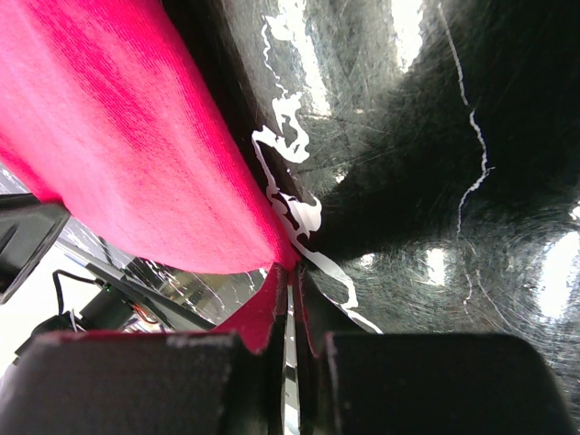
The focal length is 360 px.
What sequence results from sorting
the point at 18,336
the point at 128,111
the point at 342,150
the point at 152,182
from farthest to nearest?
the point at 18,336, the point at 152,182, the point at 128,111, the point at 342,150

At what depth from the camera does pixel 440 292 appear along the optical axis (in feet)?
0.356

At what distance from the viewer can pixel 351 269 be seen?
0.424 feet

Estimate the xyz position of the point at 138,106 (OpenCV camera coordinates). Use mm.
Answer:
(-46, -33, 109)

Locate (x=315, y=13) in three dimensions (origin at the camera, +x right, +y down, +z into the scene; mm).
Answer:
(5, -39, 69)

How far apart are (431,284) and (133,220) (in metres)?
0.137

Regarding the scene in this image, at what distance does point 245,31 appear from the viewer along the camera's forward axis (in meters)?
0.082

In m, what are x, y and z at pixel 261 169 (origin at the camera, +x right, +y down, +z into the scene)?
(-0.009, -0.016, 0.117)

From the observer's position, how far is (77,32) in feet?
0.320

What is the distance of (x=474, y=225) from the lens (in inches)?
3.26

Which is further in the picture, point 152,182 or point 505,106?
point 152,182

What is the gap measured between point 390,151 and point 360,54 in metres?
0.023

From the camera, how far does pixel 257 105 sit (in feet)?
0.317

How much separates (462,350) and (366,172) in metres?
0.063

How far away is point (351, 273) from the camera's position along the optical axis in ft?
0.429

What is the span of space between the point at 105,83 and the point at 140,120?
0.014 metres

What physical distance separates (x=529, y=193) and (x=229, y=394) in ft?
0.221

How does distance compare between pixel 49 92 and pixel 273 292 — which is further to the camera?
pixel 49 92

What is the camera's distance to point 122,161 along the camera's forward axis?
137 mm

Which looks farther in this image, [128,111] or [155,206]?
[155,206]

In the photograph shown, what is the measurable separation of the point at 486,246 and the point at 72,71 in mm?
128

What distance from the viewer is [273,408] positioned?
6.0 centimetres

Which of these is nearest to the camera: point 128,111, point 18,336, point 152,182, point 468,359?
point 468,359
